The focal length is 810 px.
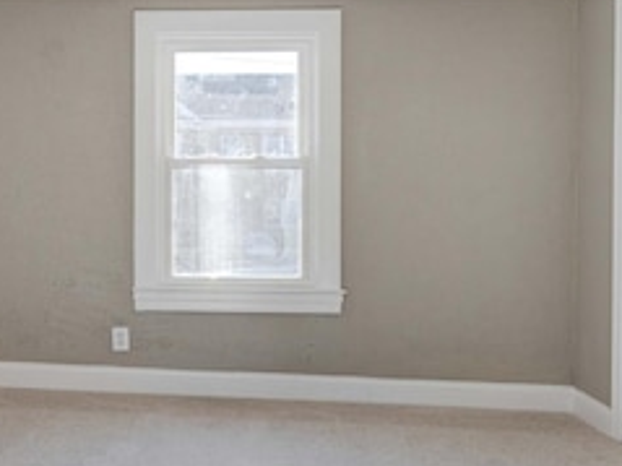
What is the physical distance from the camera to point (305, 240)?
174 inches

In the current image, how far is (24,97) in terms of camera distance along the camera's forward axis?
13.8 feet

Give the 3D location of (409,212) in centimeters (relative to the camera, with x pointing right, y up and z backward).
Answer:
(49, 12, -446)

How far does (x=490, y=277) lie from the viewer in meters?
4.52

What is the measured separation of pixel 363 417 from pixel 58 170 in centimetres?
205

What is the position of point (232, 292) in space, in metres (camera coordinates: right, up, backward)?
(-0.44, -0.32, -4.37)

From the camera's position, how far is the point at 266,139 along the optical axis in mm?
4386

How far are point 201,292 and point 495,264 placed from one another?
155cm

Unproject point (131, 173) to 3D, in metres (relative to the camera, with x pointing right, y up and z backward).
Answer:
(-0.98, 0.33, -4.28)

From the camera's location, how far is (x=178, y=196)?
435 cm

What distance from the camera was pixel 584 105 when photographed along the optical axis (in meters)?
4.43

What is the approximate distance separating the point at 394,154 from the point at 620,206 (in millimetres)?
1066

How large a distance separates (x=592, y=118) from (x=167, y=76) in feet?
7.07

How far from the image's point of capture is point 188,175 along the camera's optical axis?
4349 millimetres

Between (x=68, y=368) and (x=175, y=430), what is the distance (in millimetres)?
866

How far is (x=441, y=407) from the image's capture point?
4.50 meters

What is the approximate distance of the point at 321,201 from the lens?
14.4ft

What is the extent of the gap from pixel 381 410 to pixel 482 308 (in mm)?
757
